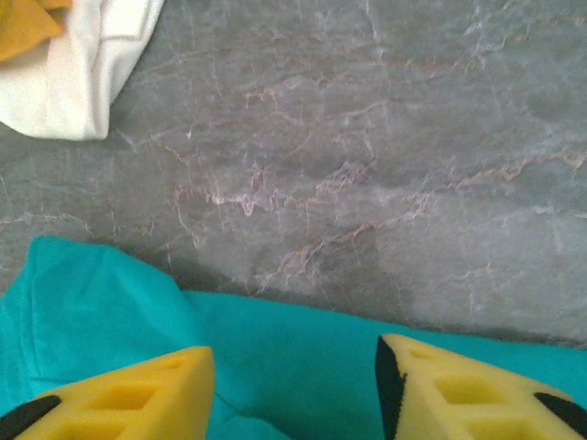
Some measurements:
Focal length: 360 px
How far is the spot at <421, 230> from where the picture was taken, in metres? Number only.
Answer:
0.139
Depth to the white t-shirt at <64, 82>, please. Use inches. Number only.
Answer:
5.7
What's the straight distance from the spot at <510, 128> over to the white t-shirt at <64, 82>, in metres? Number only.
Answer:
0.178
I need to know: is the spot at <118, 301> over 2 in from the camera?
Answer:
yes
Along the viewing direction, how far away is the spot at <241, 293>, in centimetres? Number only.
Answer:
14.6
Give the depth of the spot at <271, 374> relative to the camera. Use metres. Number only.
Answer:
0.121
